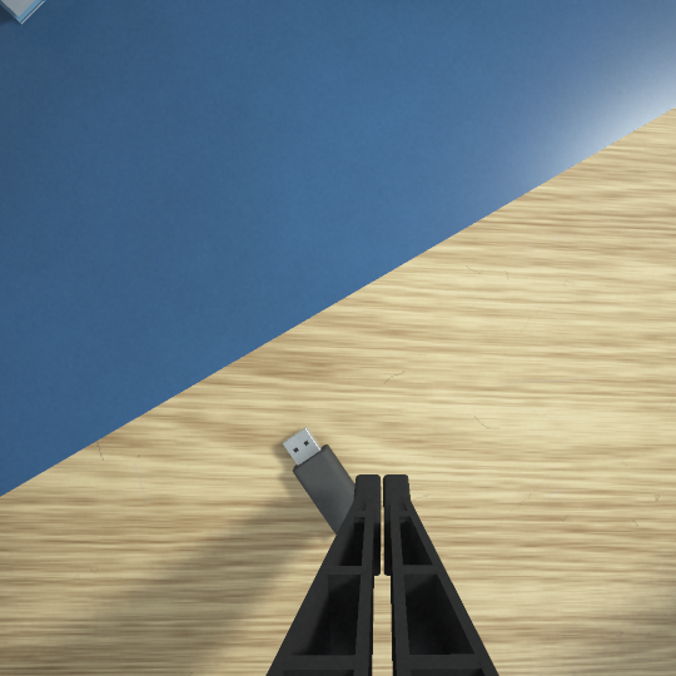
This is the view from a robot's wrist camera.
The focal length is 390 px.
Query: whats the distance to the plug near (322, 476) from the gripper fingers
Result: Approximately 36 mm.
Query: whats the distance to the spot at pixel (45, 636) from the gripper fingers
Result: Approximately 167 mm.
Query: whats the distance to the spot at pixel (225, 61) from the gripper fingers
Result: Approximately 196 mm.
